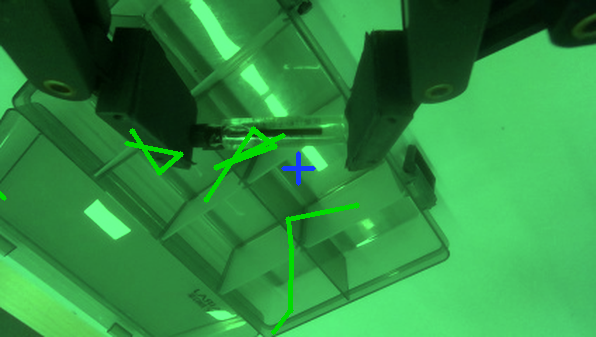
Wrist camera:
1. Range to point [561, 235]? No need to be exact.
20 centimeters from the camera.
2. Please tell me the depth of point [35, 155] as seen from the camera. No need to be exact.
Roughly 19 centimeters.
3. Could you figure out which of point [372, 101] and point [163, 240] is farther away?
I'd go with point [163, 240].
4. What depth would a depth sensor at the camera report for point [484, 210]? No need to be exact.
Its depth is about 19 centimeters.
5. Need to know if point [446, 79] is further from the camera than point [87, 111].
Nope
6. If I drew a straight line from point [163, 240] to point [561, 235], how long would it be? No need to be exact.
Just about 25 centimeters.
